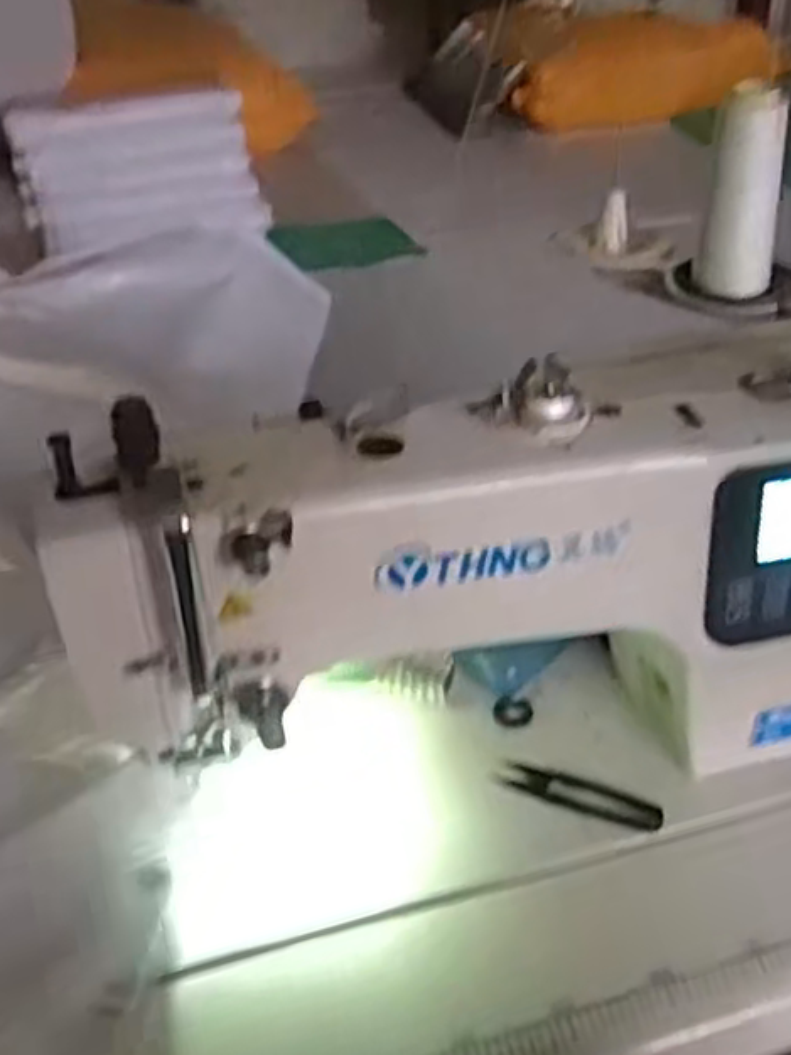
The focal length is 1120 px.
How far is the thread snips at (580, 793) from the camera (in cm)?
63.8
